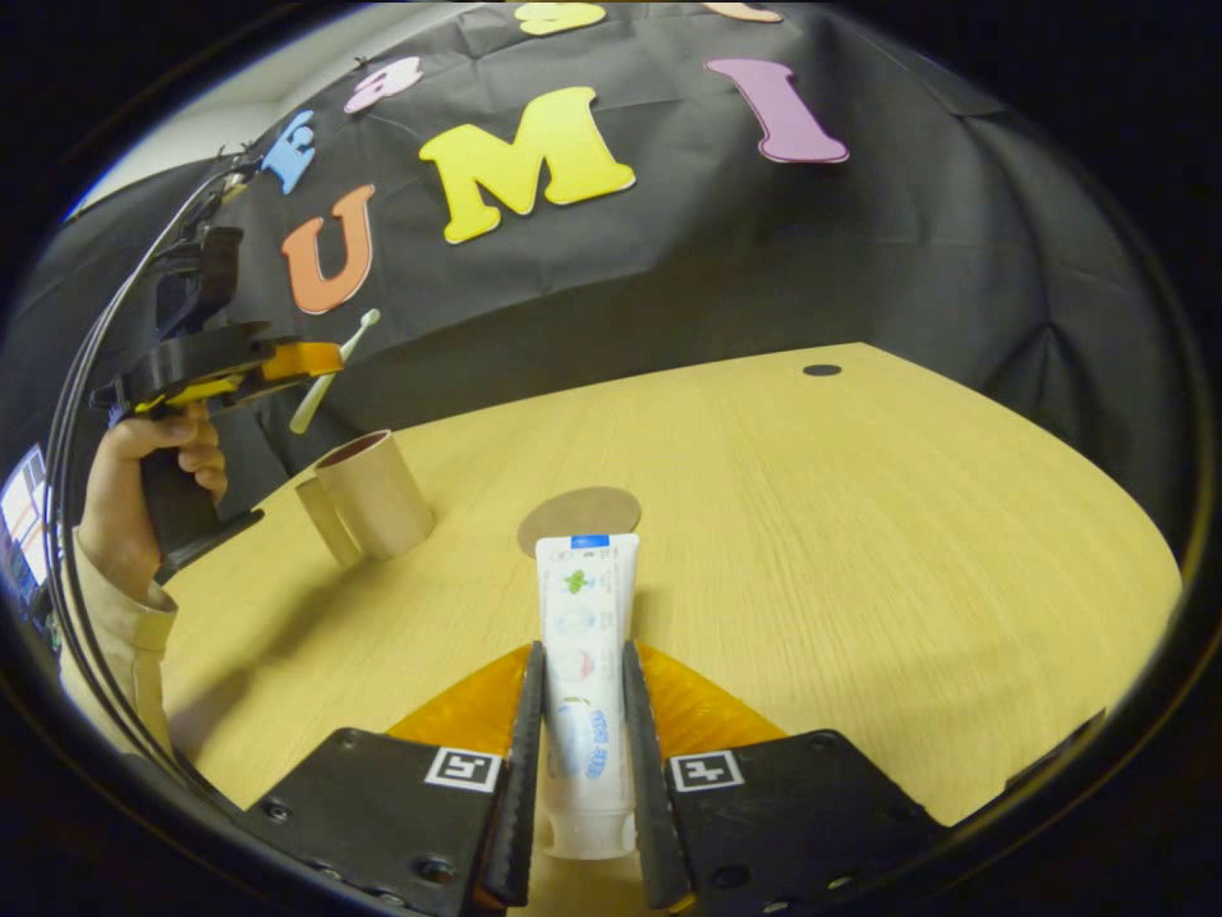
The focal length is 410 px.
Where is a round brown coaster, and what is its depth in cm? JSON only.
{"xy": [597, 509], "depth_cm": 30.4}
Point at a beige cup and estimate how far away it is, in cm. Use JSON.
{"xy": [359, 496], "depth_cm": 28.6}
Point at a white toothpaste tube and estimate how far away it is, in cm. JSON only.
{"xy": [586, 564], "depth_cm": 14.5}
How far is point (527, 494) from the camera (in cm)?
35.9
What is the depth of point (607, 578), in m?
0.142
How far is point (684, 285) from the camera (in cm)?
55.6
